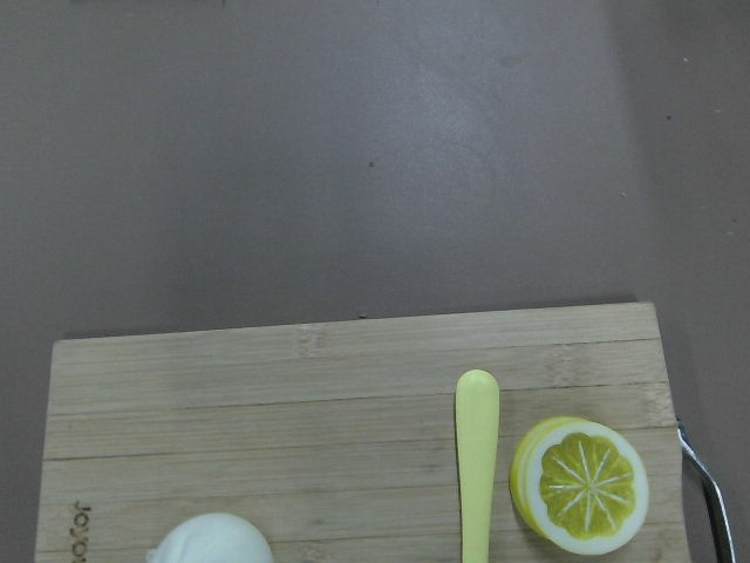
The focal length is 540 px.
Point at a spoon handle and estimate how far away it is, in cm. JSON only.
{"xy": [477, 392], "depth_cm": 27.6}
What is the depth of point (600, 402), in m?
0.28
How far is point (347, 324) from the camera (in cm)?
29.7
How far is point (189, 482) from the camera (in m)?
0.28
